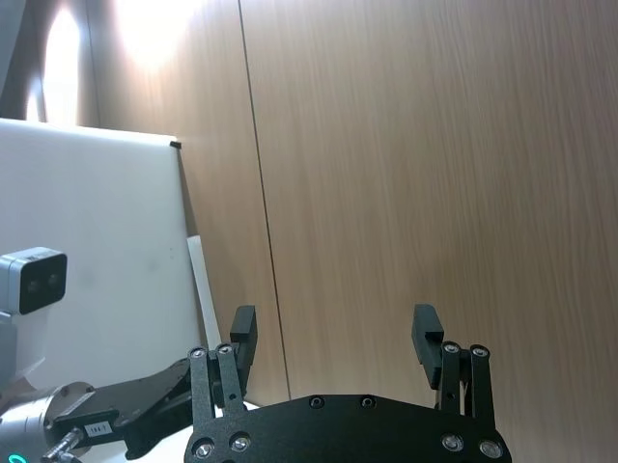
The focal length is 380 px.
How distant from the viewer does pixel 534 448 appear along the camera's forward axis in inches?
17.96

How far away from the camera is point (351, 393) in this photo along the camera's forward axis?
0.664 metres

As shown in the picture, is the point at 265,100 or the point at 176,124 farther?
the point at 176,124

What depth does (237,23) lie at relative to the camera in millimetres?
774

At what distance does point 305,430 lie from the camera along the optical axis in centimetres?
10.6

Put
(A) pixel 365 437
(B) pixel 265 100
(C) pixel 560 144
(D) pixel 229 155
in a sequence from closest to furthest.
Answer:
(A) pixel 365 437
(C) pixel 560 144
(B) pixel 265 100
(D) pixel 229 155

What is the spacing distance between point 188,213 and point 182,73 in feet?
1.155

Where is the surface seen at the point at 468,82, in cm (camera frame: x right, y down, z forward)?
(19.6, -18.6, 46.9)

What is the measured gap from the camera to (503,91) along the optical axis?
0.441 m

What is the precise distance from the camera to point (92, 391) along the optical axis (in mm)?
313

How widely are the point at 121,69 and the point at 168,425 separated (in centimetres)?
124.7

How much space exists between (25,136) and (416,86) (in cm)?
72.4

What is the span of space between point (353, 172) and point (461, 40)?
0.233 m

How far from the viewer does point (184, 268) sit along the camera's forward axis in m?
0.967

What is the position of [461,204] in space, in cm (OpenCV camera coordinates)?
(19.5, -3.5, 49.2)

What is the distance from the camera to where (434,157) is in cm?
51.1

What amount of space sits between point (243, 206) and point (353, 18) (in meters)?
0.425

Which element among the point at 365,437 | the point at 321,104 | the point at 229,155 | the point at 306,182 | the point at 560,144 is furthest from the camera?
the point at 229,155

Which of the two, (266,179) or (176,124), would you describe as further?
(176,124)

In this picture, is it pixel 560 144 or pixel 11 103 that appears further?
pixel 11 103

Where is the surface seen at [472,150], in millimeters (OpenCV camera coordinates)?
(203, -101, 474)

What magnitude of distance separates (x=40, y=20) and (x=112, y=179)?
4.986 ft

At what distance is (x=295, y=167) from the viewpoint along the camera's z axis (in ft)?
2.303
